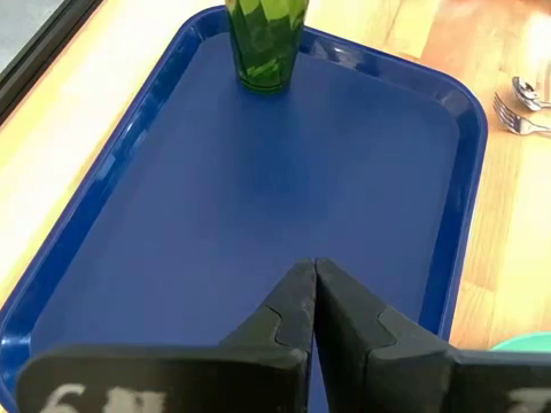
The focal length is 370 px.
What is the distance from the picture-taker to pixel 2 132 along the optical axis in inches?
14.79

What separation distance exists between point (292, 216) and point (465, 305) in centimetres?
18.5

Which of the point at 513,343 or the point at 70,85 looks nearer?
the point at 513,343

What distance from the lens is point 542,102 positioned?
439mm

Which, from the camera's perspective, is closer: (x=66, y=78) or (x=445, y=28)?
(x=66, y=78)

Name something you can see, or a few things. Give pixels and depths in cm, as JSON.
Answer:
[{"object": "tray floor", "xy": [285, 182], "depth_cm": 37.9}]

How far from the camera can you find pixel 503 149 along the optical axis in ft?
1.364

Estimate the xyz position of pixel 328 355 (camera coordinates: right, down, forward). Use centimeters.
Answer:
(1.2, 3.4, 8.5)

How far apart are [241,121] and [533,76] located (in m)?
0.368

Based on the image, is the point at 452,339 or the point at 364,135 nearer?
the point at 452,339

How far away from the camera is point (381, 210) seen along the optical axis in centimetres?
37.6

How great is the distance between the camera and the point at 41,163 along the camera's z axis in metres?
0.366

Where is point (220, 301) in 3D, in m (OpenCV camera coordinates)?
(-0.049, 0.085, 0.332)

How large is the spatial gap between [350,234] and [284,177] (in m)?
0.088

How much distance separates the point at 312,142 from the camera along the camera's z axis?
39.9cm

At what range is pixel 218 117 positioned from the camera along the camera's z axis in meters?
0.402

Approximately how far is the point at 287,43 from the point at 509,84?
28.7cm

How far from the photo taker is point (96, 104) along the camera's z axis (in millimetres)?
396
